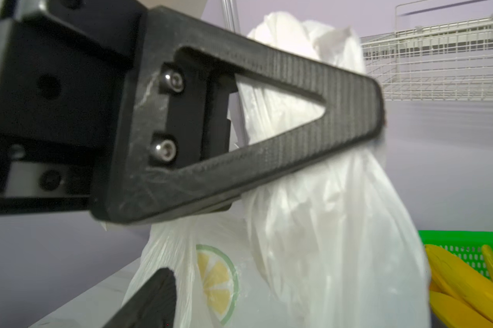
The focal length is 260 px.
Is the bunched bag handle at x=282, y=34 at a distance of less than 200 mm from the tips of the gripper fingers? Yes.
